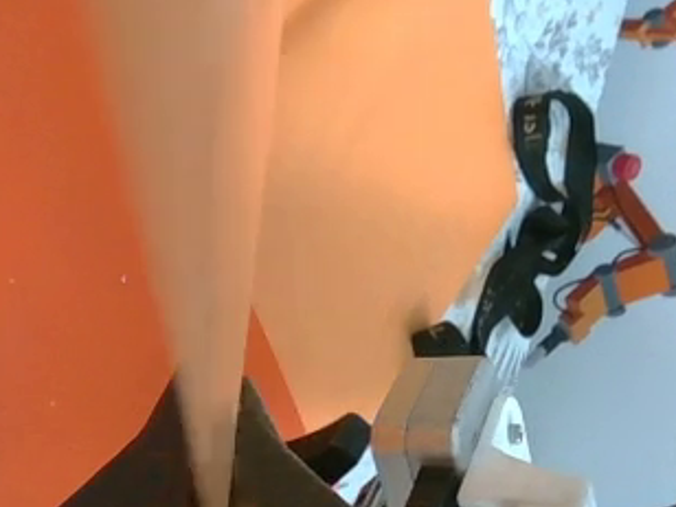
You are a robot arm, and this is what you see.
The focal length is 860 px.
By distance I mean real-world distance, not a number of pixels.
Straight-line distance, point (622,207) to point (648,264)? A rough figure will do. The distance separating point (622,207) and point (648,264) is roughly 6 centimeters.
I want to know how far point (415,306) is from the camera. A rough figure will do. The z-distance from the camera to point (415,306) is 57 centimeters.
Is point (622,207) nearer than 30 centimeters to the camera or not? no
